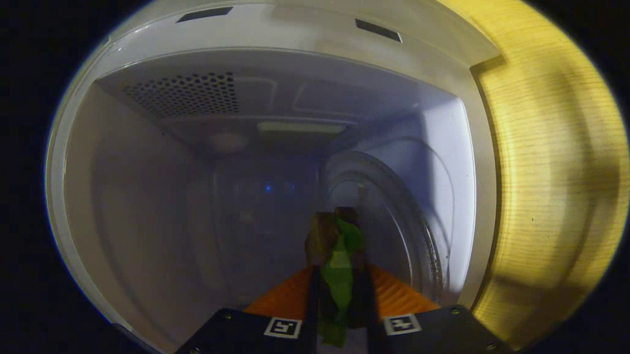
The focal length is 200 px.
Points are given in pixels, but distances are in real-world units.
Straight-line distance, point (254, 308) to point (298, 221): 20cm.
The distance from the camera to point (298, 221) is 27cm.
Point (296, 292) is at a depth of 10cm.
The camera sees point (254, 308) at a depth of 8cm.
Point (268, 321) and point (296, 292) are 4cm apart.
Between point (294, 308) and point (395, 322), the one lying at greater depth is point (294, 308).
